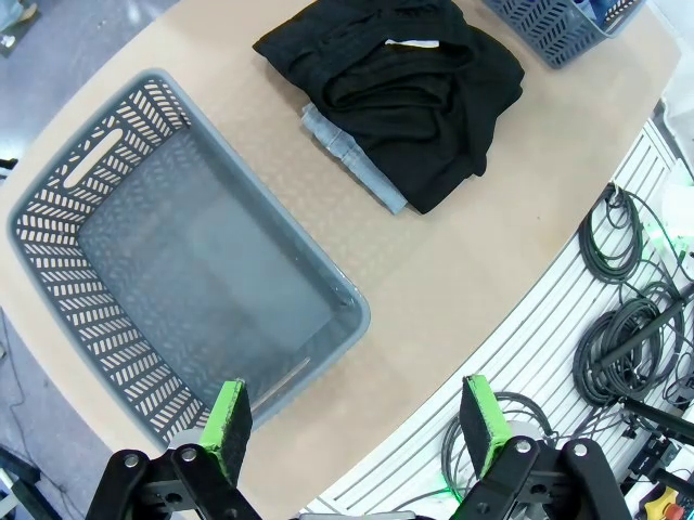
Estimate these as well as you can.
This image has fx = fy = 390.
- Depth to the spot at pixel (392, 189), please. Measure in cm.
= 41.6
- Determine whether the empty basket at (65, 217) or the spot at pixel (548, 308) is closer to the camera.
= empty basket at (65, 217)
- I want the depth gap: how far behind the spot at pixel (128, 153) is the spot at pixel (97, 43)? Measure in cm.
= 87.3
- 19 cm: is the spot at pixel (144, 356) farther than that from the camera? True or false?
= true
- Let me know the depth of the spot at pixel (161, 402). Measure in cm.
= 34.1
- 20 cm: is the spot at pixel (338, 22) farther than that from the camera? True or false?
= true
